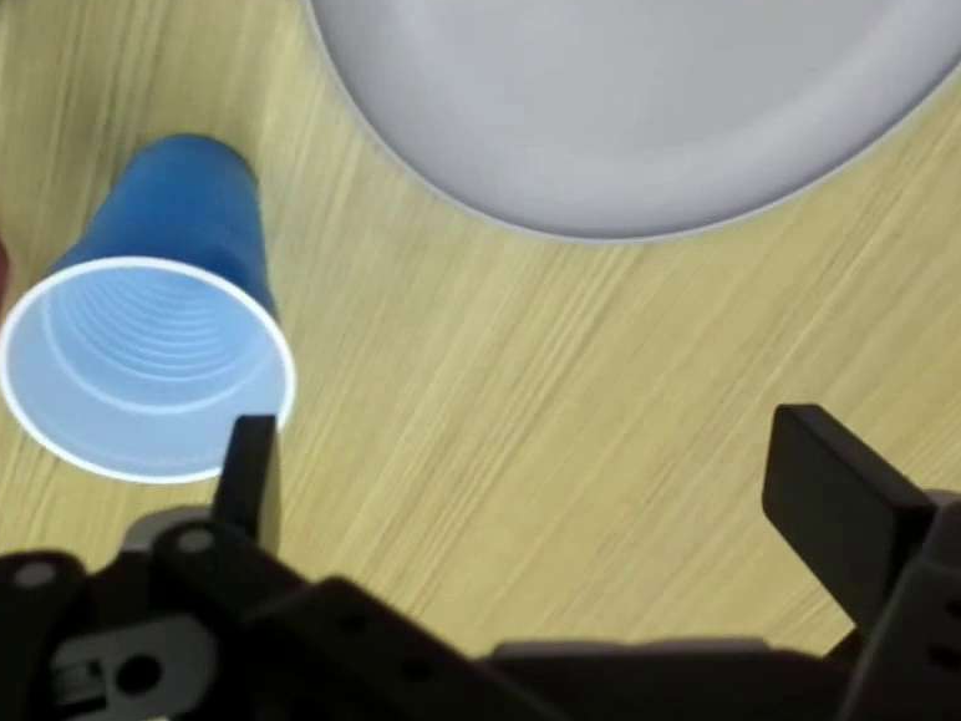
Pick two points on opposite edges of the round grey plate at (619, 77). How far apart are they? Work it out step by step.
True size ≈ 23.5 cm
Opposite edges: (336, 73), (949, 73)
Size in the image = 949 - 336 = 613 px
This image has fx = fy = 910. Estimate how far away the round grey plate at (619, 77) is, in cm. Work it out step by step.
Depth = focal length × true size / size in the image = 910 × 23.5 / 613 = 34.9 cm
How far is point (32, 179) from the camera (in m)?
0.37
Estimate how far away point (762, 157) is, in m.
0.37
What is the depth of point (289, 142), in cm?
36.7
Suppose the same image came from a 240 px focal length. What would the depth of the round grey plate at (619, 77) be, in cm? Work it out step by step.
Depth = focal length × true size / size in the image = 240 × 23.5 / 613 = 9.2 cm
